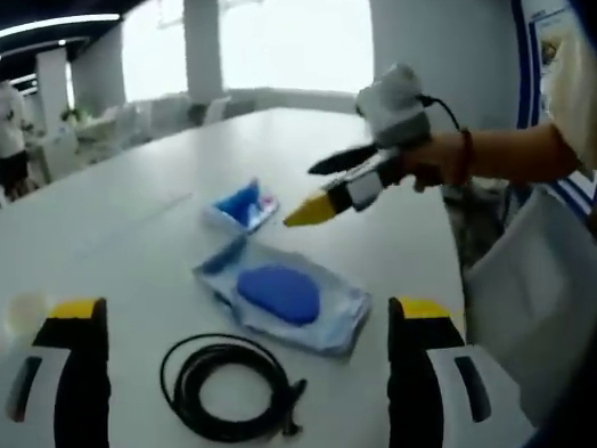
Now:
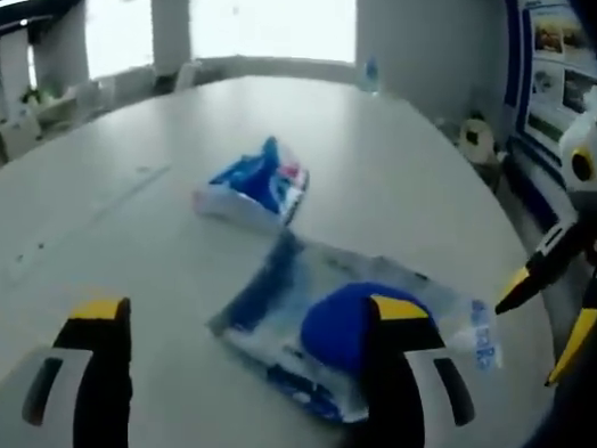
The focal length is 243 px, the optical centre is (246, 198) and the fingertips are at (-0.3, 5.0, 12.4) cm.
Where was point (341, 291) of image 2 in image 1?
[263, 266]
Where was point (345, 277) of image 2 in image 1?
[270, 261]
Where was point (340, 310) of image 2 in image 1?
[258, 274]
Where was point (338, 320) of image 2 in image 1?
[256, 279]
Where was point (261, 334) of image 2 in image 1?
[219, 279]
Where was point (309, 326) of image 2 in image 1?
[241, 279]
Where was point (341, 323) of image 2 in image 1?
[257, 280]
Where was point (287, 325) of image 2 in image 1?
[232, 277]
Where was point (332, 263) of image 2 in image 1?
[265, 253]
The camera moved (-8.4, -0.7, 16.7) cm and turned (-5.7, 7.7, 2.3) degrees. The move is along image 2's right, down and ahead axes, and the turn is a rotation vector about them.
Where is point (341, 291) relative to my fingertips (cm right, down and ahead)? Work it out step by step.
In image 1: (263, 266)
Lens distortion: too large to triangulate
Estimated depth ≈ 15.7 cm
Right of the camera ≈ 6.9 cm
Down from the camera ≈ 6.8 cm
From the fingertips = (right, down, depth) − fingertips = (6.9, 6.8, 15.7) − (-0.3, 5.0, 12.4) = (7.2, 1.8, 3.3) cm
Would the fingertips close on that exact spot? no
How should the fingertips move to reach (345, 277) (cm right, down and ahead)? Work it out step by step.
In image 1: (270, 261)
Lens distortion: too large to triangulate
Estimated depth ≈ 16.7 cm
Right of the camera ≈ 7.6 cm
Down from the camera ≈ 6.1 cm
From the fingertips = (right, down, depth) − fingertips = (7.6, 6.1, 16.7) − (-0.3, 5.0, 12.4) = (7.9, 1.1, 4.3) cm
Would the fingertips close on that exact spot? no
